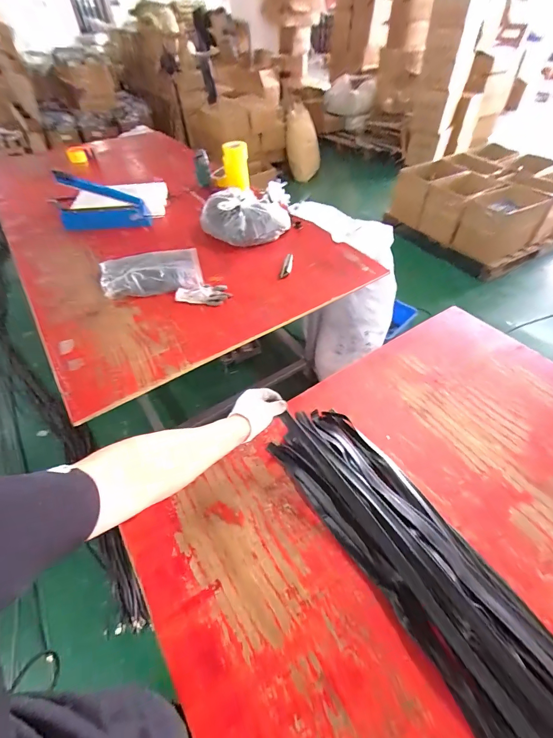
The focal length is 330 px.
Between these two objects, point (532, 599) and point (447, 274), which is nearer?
point (532, 599)

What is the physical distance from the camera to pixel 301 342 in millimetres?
1882

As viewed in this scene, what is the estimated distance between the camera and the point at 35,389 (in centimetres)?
215.6

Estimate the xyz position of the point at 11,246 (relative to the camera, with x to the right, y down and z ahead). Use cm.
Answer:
(-132.5, -61.3, 166.6)

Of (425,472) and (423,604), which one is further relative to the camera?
(425,472)

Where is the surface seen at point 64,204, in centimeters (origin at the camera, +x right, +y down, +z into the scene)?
(-109.5, -84.7, 171.9)

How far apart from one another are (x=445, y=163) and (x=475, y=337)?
1.93 metres

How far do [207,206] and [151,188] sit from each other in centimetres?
49.4

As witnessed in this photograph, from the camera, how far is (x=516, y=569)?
648 mm

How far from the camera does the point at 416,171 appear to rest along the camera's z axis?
7.385 ft

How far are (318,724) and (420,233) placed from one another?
2.47 metres

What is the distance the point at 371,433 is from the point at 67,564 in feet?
4.09

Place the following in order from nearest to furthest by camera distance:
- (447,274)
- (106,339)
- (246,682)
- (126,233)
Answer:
(246,682)
(106,339)
(126,233)
(447,274)

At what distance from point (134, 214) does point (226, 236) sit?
536 mm

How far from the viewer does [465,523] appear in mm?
706

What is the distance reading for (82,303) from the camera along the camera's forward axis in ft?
4.22

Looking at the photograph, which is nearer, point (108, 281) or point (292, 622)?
point (292, 622)

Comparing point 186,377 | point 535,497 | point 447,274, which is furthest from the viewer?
point 447,274

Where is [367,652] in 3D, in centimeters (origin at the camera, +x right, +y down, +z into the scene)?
(15.7, 49.0, 57.5)

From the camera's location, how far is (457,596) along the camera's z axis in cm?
58.7

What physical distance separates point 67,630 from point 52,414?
147.0 cm

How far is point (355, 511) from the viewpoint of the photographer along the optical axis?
0.69 meters

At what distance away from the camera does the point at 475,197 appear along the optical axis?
2208 mm
